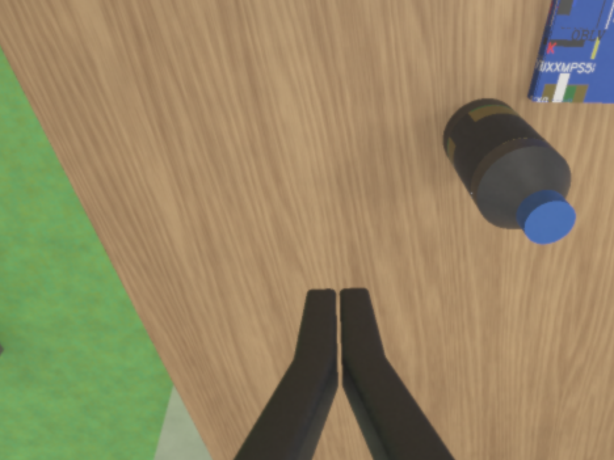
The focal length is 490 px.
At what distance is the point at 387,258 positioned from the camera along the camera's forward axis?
1.480 ft

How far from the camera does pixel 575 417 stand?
593 mm

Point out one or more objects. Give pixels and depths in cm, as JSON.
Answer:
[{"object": "bottle", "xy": [509, 171], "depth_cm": 29.1}]

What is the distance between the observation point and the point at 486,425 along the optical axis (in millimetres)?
597

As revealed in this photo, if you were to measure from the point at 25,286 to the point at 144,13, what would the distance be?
1252 millimetres

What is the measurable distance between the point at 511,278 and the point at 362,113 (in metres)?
0.228

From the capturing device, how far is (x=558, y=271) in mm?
463

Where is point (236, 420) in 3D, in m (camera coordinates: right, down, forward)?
(-0.079, 0.218, 0.577)

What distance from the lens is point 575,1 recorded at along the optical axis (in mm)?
318

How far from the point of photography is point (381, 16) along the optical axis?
13.13 inches

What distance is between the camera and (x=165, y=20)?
33.6 centimetres

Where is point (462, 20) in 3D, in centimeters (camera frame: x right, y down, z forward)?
(11.0, -14.8, 33.5)

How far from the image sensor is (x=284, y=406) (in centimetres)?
8.7
